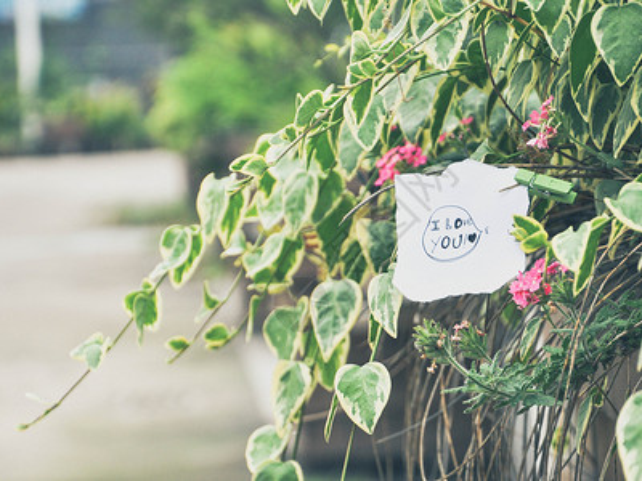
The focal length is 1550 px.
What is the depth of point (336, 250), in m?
0.938
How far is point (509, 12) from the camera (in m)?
0.810
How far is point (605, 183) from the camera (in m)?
0.803
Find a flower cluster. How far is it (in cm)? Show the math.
Location: (533, 282)
Endpoints: (514, 300), (557, 262)
Apparent span = √((557 − 514)² + (300 − 262)²) = 57 px
Real span ≈ 2.9 cm
Depth = focal length × real span / apparent span = 1550 × 2.9 / 57 = 78.9 cm
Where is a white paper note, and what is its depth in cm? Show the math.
Location: (458, 231)
Endpoints: (410, 297), (507, 167)
Apparent span = √((507 − 410)² + (297 − 167)²) = 162 px
Real span ≈ 8.5 cm
Depth = focal length × real span / apparent span = 1550 × 8.5 / 162 = 81.3 cm
